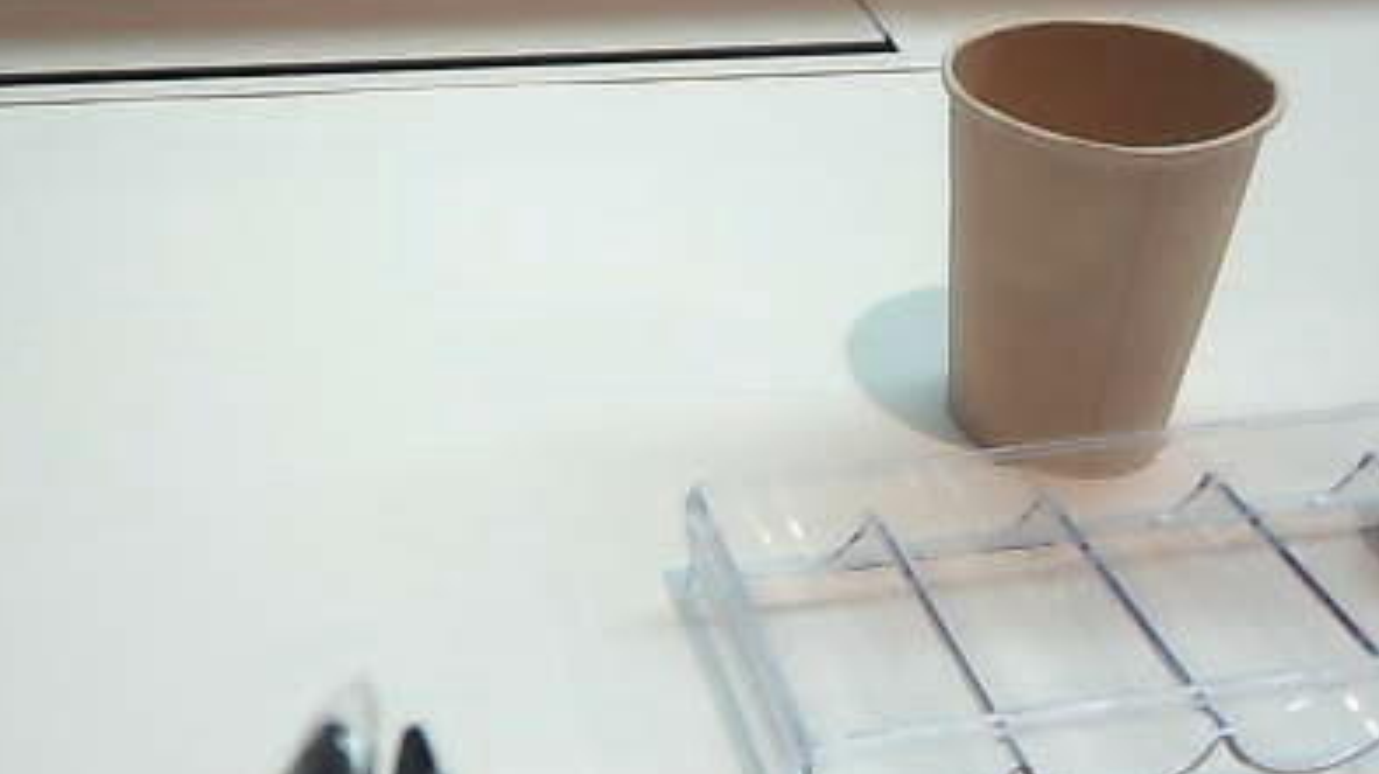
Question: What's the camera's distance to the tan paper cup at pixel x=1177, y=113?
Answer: The depth is 386 millimeters.

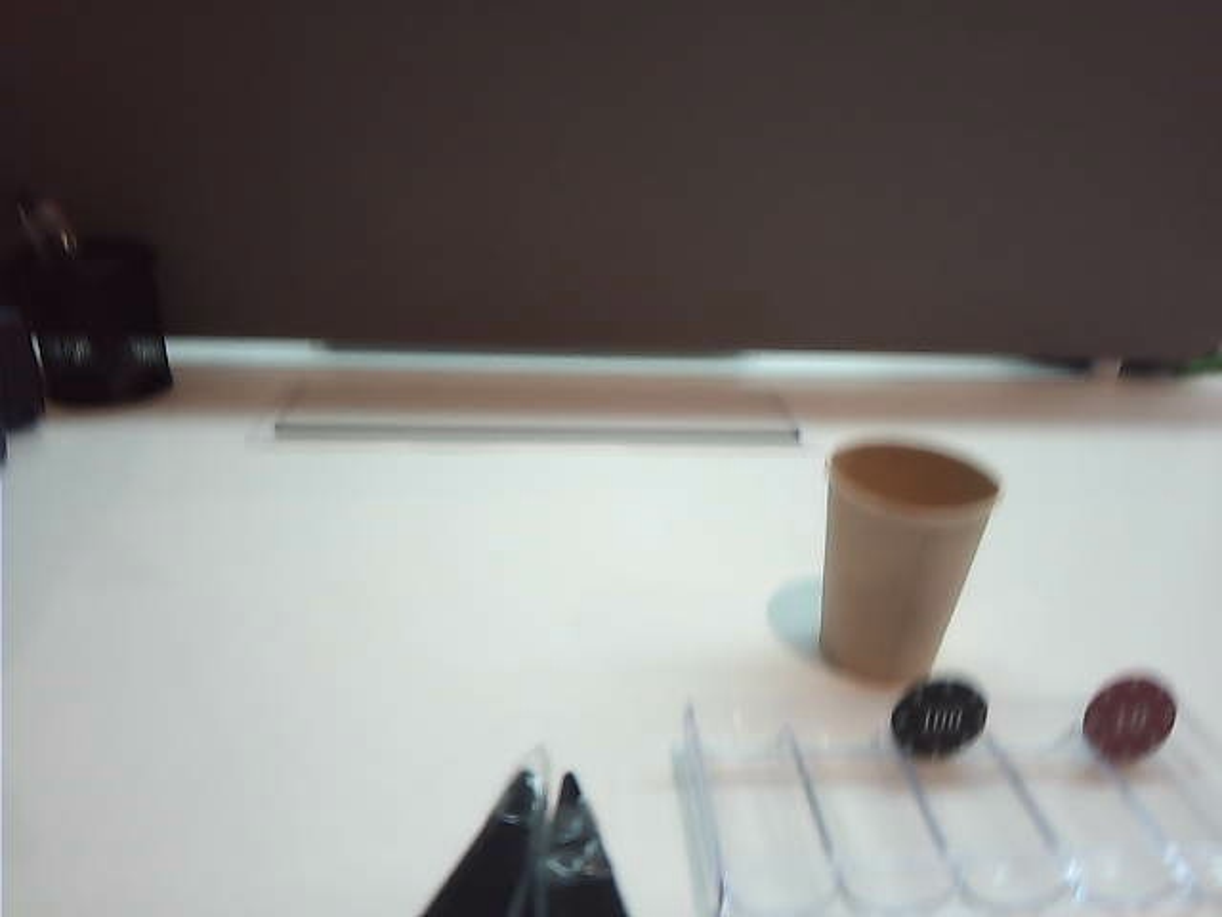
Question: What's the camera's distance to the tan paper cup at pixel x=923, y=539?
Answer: The depth is 347 millimeters.

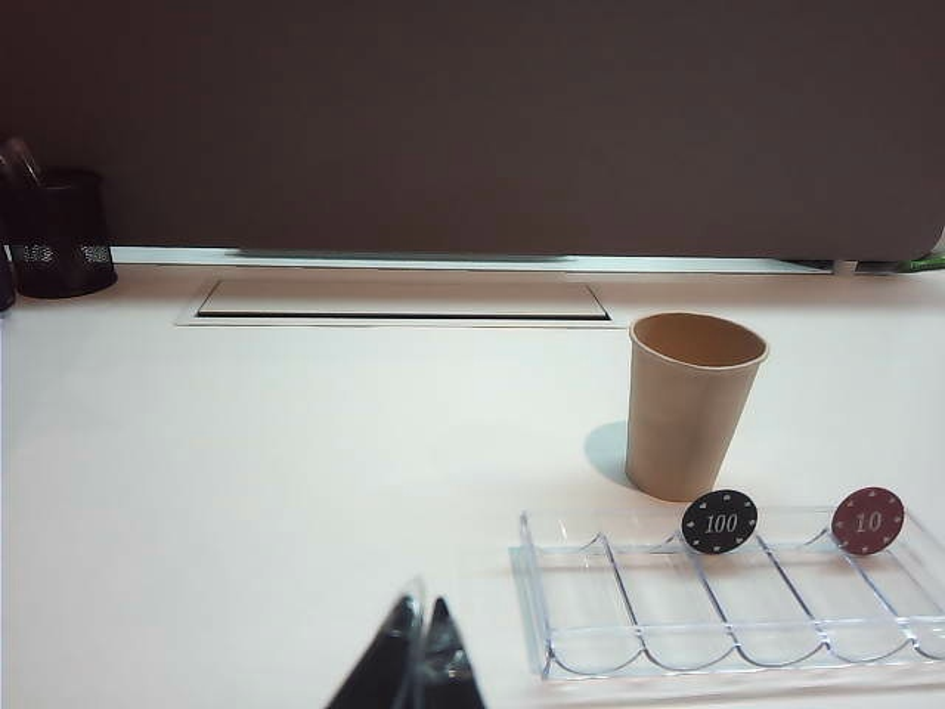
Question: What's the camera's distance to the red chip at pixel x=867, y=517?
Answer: The depth is 345 millimeters.

